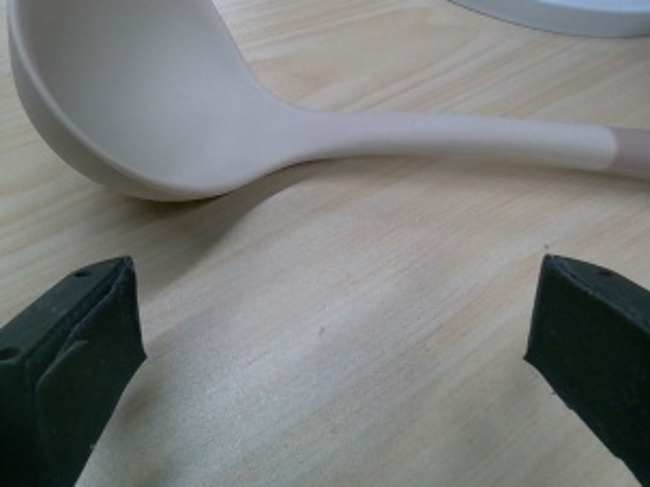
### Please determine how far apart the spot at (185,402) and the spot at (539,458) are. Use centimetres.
Around 8.4 cm.

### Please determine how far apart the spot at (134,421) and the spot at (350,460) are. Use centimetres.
Around 5.0 cm.

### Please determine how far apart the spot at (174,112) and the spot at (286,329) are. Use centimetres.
Around 6.8 cm.

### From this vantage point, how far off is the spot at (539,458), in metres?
I'd say 0.113 m.

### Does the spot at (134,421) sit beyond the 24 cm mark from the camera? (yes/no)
No

